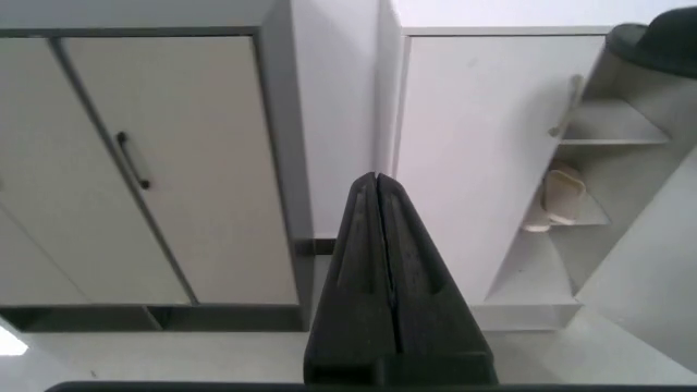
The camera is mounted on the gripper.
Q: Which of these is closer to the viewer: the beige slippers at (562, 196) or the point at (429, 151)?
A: The point at (429, 151)
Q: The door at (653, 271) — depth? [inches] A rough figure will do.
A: 27 inches
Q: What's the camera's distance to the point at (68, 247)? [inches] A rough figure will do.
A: 28 inches
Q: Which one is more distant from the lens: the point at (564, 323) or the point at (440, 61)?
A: The point at (564, 323)
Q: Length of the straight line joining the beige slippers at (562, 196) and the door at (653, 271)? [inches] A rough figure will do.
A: 8 inches
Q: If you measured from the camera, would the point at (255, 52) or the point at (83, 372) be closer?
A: The point at (255, 52)
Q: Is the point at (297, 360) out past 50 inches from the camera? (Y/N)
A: N
